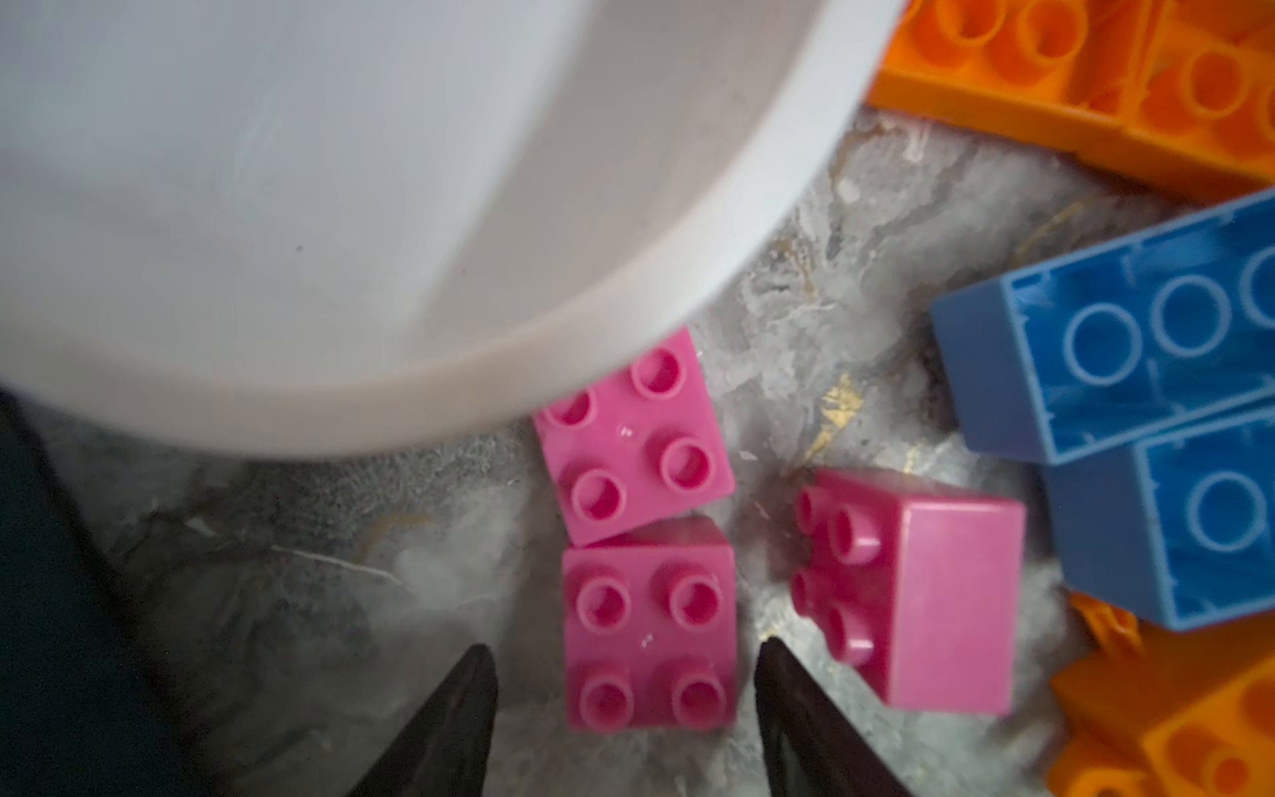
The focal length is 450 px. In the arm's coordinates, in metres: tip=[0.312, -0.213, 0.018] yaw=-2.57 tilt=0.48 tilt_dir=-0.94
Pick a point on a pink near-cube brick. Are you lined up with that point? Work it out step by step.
Pink near-cube brick: pixel (631, 438)
Spot straight below the gripper: (619, 670)
Error right in the image ≈ 0.002 m
Error up in the image ≈ 0.046 m
Image right, in the arm's axes = (cos(yaw), sin(yaw)) = (cos(-2.57), sin(-2.57)) = (-0.841, -0.541)
Image up, in the arm's axes = (-sin(yaw), cos(yaw)) = (0.541, -0.841)
Move = error right × image right + error up × image up = 0.002 × (-0.841, -0.541) + 0.046 × (0.541, -0.841) = (0.023, -0.040) m
Goal = tip + move = (0.312, -0.213) + (0.023, -0.040) = (0.335, -0.253) m
Length of the move = √(0.023² + (-0.040)²) = 0.046 m
Lined up (within 0.02 m)? 0.046 ≥ 0.02, so no
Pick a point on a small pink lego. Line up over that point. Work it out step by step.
Small pink lego: pixel (648, 588)
Spot straight below the gripper: (619, 670)
Error right in the image ≈ 0.005 m
Error up in the image ≈ 0.021 m
Image right, in the arm's axes = (cos(yaw), sin(yaw)) = (cos(-2.57), sin(-2.57)) = (-0.841, -0.541)
Image up, in the arm's axes = (-sin(yaw), cos(yaw)) = (0.541, -0.841)
Move = error right × image right + error up × image up = 0.005 × (-0.841, -0.541) + 0.021 × (0.541, -0.841) = (0.007, -0.020) m
Goal = tip + move = (0.312, -0.213) + (0.007, -0.020) = (0.319, -0.233) m
Length of the move = √(0.007² + (-0.020)²) = 0.021 m
Lined up to begin with (within 0.02 m)? 0.021 ≥ 0.02, so no
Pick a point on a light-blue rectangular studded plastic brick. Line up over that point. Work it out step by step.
Light-blue rectangular studded plastic brick: pixel (1117, 341)
Spot straight below the gripper: (619, 670)
Error right in the image ≈ 0.088 m
Error up in the image ≈ 0.063 m
Image right, in the arm's axes = (cos(yaw), sin(yaw)) = (cos(-2.57), sin(-2.57)) = (-0.841, -0.541)
Image up, in the arm's axes = (-sin(yaw), cos(yaw)) = (0.541, -0.841)
Move = error right × image right + error up × image up = 0.088 × (-0.841, -0.541) + 0.063 × (0.541, -0.841) = (-0.040, -0.101) m
Goal = tip + move = (0.312, -0.213) + (-0.040, -0.101) = (0.272, -0.314) m
Length of the move = √((-0.040)² + (-0.101)²) = 0.109 m
Lined up to begin with (within 0.02 m)? 0.109 ≥ 0.02, so no
